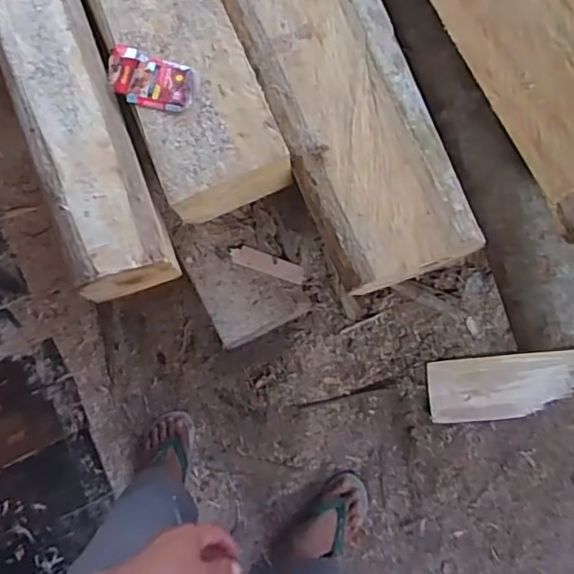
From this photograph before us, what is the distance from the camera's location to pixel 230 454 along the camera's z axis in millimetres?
1456

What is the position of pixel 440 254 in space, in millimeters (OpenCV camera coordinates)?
(228, -47, 844)

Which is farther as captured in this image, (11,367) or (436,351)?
(11,367)

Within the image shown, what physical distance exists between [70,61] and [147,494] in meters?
0.686

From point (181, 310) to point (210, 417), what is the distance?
0.275m

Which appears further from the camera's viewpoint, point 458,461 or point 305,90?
point 458,461

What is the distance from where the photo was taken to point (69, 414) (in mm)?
1475

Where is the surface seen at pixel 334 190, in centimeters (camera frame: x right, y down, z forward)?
(7.5, -15.1, 89.2)

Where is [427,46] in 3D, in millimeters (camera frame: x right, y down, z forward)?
(242, -415, 964)

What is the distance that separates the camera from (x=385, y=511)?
1.357 m

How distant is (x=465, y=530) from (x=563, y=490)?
0.764 feet

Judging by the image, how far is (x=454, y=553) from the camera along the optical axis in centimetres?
131.5

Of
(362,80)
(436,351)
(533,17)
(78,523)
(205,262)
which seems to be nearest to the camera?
(533,17)

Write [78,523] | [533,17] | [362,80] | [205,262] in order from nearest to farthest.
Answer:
[533,17] < [362,80] < [205,262] < [78,523]

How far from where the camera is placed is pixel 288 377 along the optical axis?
4.540 ft

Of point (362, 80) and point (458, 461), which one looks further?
point (458, 461)

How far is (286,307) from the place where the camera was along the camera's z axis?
3.858 ft

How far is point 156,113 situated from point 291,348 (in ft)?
2.161

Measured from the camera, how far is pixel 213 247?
3.837ft

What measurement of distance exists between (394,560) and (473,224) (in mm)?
866

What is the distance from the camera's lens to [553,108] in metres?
0.773

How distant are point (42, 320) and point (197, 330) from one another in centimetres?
39.3

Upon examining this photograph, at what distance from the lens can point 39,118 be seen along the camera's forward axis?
34.76 inches
